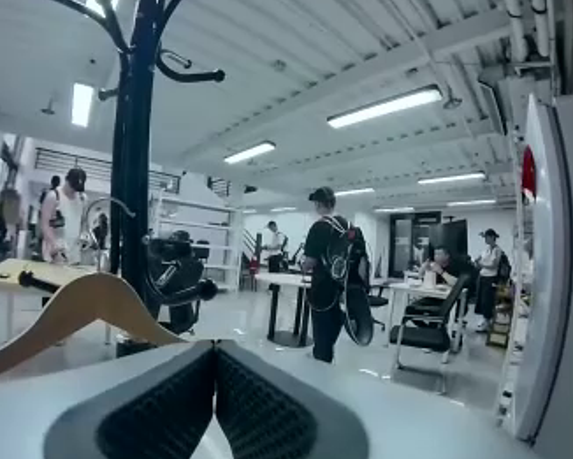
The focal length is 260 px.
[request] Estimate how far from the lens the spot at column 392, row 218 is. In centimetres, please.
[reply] Estimated at 549.6 centimetres.
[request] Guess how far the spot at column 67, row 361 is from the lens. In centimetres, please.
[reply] 156.9 centimetres.
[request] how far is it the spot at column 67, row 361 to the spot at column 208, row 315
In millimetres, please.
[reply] The distance is about 1963 millimetres.
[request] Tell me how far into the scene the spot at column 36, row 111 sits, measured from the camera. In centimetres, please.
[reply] Somewhere near 243.6 centimetres.
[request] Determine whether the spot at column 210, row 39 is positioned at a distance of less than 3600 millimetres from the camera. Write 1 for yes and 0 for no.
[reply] 1
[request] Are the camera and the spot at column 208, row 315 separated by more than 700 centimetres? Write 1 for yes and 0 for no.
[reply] 0
